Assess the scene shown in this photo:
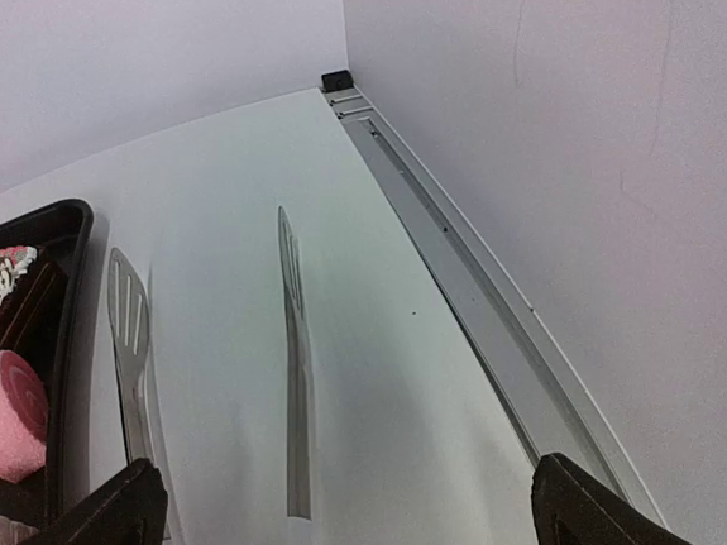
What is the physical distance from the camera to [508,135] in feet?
0.65

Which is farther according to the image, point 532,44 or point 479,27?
point 479,27

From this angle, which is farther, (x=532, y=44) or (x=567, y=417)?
(x=567, y=417)

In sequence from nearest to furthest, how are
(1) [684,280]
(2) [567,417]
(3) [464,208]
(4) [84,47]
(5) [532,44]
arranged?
1. (1) [684,280]
2. (5) [532,44]
3. (2) [567,417]
4. (3) [464,208]
5. (4) [84,47]

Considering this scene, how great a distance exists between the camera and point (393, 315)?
21.5cm

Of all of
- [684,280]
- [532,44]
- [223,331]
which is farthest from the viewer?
[223,331]

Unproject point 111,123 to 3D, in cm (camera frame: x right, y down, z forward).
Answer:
(-25.0, -14.8, 36.5)

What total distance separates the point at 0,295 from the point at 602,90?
1.039ft

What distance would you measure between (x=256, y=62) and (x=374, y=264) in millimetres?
275

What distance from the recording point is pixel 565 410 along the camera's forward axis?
19.0cm

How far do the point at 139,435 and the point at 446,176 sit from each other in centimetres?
23.6

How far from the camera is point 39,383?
185mm

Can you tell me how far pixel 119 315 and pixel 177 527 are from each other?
5.07 inches

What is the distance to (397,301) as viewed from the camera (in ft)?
0.72

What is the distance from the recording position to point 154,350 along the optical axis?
0.21 meters

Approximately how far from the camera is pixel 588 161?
15.2 centimetres

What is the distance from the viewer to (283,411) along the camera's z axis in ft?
0.60

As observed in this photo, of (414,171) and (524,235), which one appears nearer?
(524,235)

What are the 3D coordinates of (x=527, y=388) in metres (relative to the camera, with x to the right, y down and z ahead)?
(0.081, 0.057, 0.199)

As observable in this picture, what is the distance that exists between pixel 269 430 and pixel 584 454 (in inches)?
5.73

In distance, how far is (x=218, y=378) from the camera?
0.20 metres

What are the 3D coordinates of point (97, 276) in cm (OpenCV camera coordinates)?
(-17.1, 0.3, 24.5)

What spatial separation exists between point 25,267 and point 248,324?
0.15 meters
